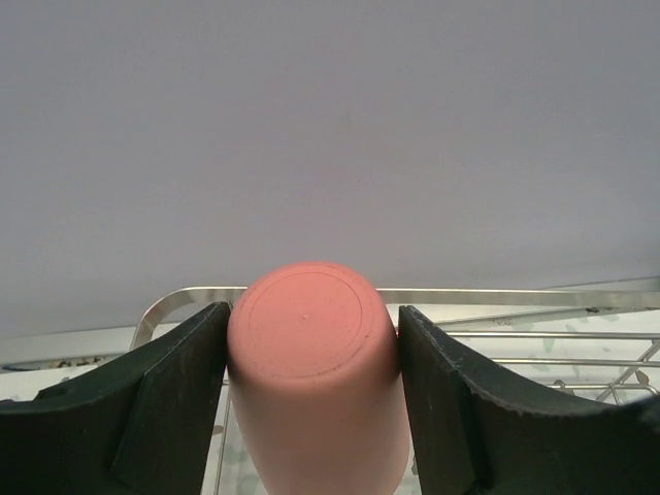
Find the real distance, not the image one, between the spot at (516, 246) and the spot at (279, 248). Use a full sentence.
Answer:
distance from the spot at (516, 246) to the spot at (279, 248) is roughly 16.8 centimeters
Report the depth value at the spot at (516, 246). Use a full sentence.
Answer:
The spot at (516, 246) has a depth from the camera of 28.8 centimeters.
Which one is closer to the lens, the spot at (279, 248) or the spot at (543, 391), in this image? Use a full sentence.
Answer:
Of the spot at (279, 248) and the spot at (543, 391), the shallower in depth is the spot at (543, 391).
